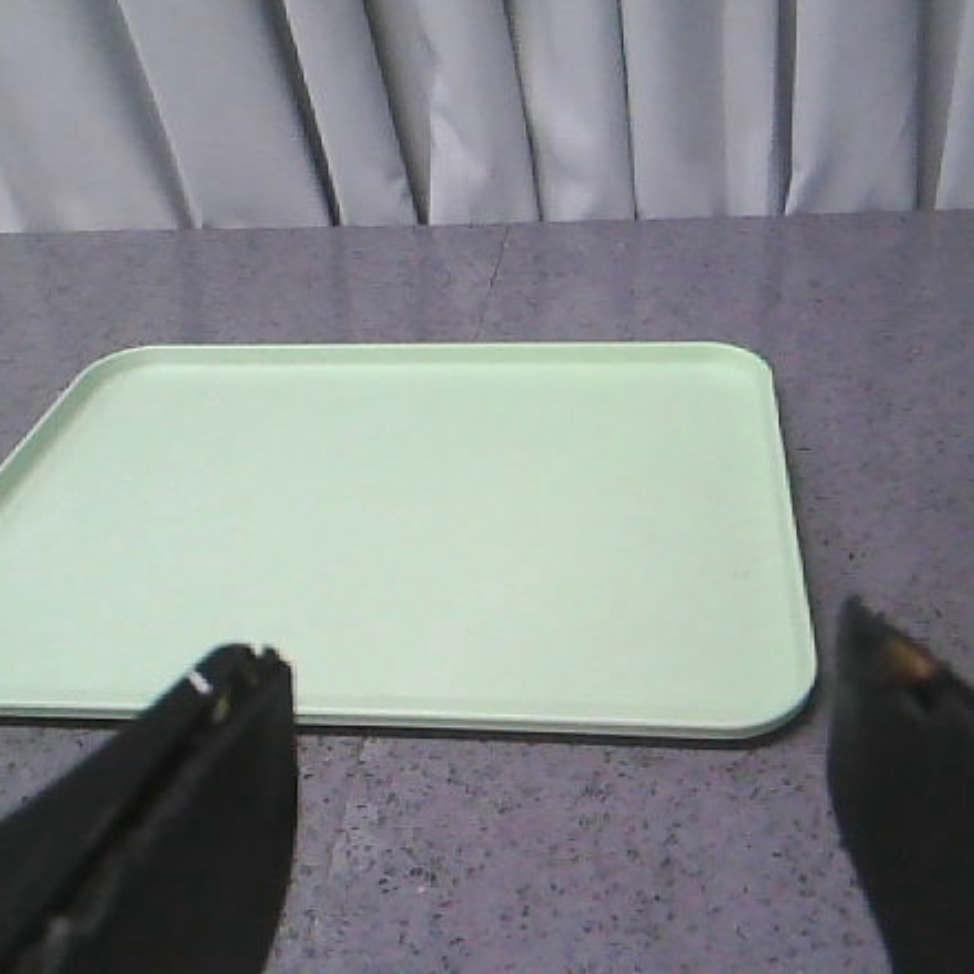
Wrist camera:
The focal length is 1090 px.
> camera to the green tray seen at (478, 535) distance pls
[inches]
Approximately 18.9 inches
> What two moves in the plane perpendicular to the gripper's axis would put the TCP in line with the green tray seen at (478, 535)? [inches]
Left by 1.2 inches, down by 5.8 inches
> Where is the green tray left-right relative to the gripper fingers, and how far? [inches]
Left by 1.2 inches
